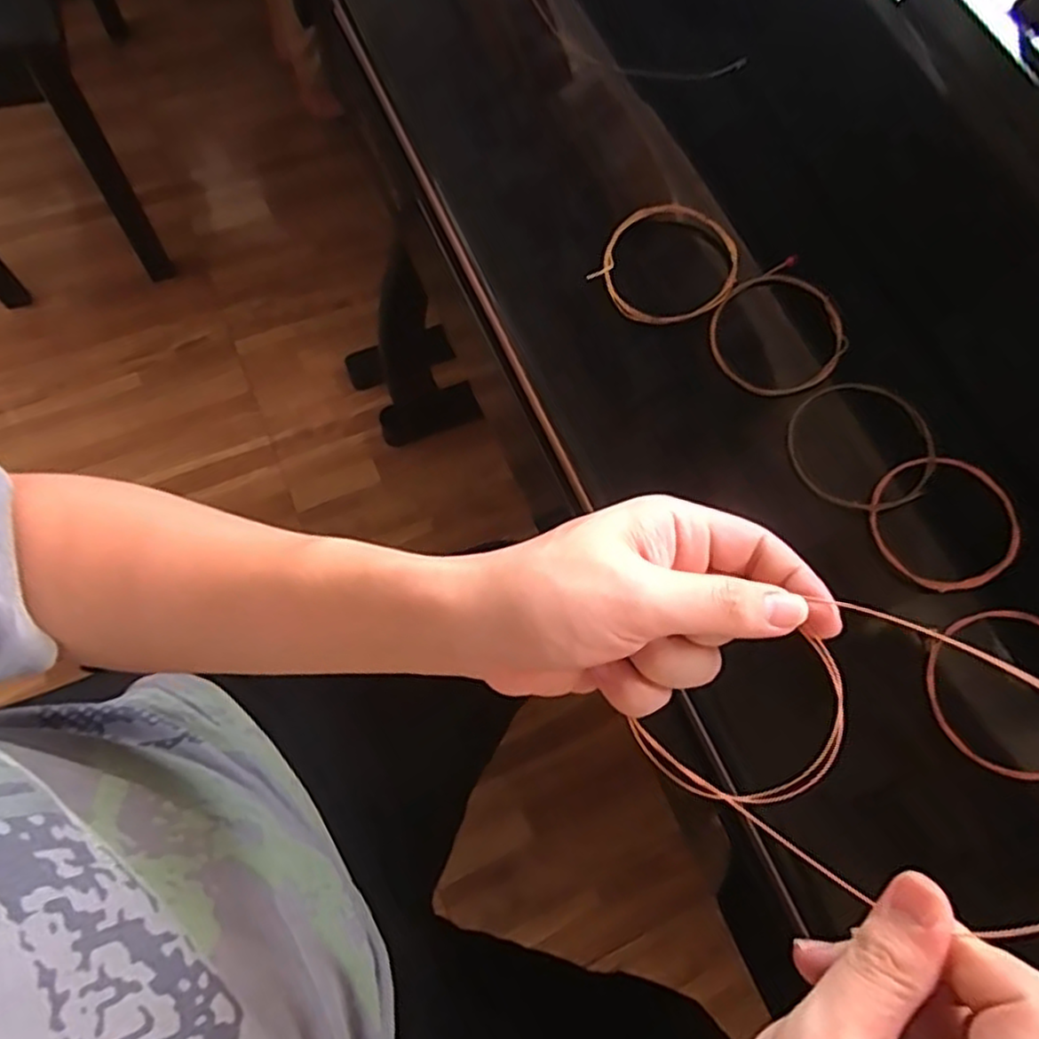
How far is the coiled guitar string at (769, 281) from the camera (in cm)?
37.5
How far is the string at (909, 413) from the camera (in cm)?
35.5
